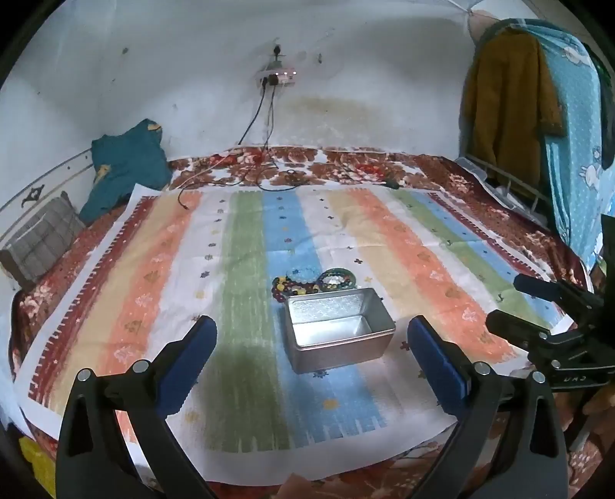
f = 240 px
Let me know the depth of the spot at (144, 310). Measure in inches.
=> 14.0 inches
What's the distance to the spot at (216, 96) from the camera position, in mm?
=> 885 millimeters
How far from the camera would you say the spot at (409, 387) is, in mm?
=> 273 millimeters
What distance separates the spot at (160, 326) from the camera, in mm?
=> 335 millimeters
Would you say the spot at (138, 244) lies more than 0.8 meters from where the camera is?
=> No
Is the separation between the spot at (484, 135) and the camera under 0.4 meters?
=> No
